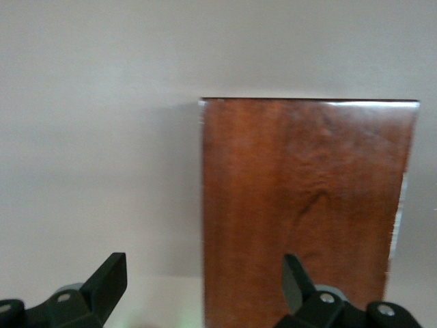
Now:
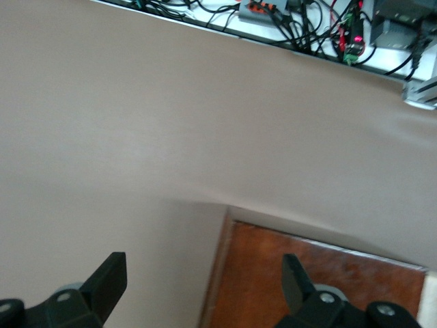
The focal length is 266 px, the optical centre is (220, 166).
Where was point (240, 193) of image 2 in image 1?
[225, 85]
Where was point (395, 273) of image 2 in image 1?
[382, 114]
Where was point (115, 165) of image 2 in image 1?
[95, 87]
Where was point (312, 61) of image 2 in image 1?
out of view
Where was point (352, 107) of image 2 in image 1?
out of view
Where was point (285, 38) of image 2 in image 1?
out of view
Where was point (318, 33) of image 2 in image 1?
out of view
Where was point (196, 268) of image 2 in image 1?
[200, 168]
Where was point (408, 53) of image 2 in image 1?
out of view
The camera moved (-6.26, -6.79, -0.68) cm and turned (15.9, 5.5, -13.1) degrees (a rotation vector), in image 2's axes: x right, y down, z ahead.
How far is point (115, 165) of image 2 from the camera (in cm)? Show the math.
In image 1: (95, 87)
Lens distortion: small
Without the rotation = (95, 87) rotated by (-15.9, -5.5, 13.1) degrees = (84, 132)
Disparity in y = 132 - 165 = -33 px
Pixels from centre = 132 - 166 = -34 px
Depth = (focal length × move down - pixels from centre × move ahead) / disparity = (266 × (-6.79) - (-34) × (-0.68)) / (-33) = (-1806.14 - 23.12) / (-33) = -1829.26 / (-33) = 55.4 cm
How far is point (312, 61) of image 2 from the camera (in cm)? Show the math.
In image 1: out of view, so can't triangulate
Estimated depth ≈ 57.1 cm
